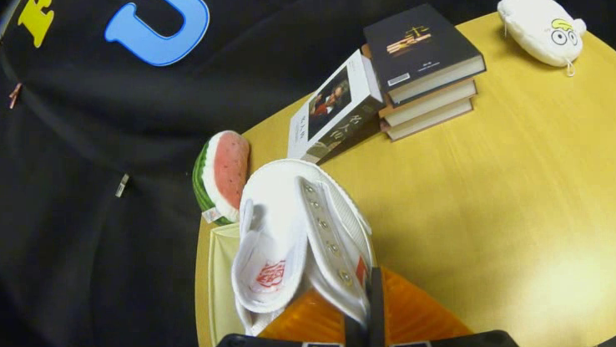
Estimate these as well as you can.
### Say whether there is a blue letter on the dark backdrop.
Yes, there is a blue letter U on the backdrop.

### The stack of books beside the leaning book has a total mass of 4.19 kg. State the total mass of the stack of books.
4.19 kg

### The surface at (530, 234) vs the surface at (407, 206), which is nearer the lens?
surface at (530, 234)

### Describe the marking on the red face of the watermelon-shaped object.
It has small dark marks that look like watermelon seeds.

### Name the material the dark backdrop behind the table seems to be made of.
Black fabric

